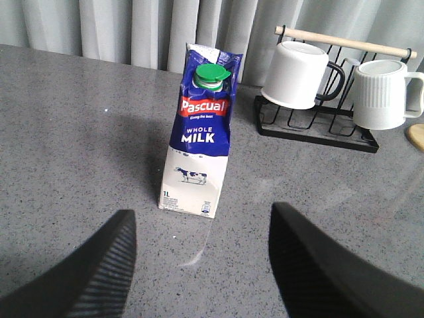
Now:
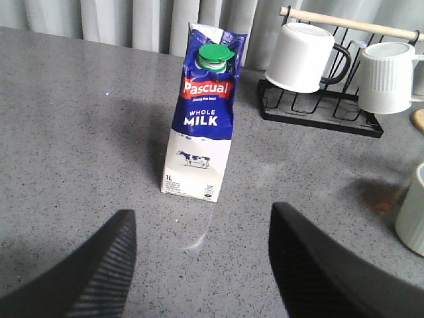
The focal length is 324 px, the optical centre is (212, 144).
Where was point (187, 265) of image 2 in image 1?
[184, 282]
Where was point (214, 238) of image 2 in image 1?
[212, 255]
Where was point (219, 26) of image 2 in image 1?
[216, 45]
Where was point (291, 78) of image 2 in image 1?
[287, 95]
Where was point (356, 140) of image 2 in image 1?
[351, 155]
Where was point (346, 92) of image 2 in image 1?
[341, 108]
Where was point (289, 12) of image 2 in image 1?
[284, 31]
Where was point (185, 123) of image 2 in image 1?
[183, 140]
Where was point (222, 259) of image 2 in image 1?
[219, 276]
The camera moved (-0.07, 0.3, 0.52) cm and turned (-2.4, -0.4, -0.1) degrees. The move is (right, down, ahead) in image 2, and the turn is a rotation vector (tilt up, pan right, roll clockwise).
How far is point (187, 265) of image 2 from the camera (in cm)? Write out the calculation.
Same point in image 1: (184, 282)
Lens distortion: small
With the camera's turn undone = (184, 282) rotated by (2.4, 0.4, 0.1) degrees = (187, 266)
Parallax in y = 266 - 265 = 1 px, too small to triangulate
Depth ≈ 35.0 cm
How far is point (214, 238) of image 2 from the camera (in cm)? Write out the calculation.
Same point in image 1: (212, 255)
Lens distortion: small
With the camera's turn undone = (212, 255) rotated by (2.4, 0.4, 0.1) degrees = (214, 240)
Parallax in y = 240 - 238 = 2 px, too small to triangulate
Depth ≈ 38.2 cm
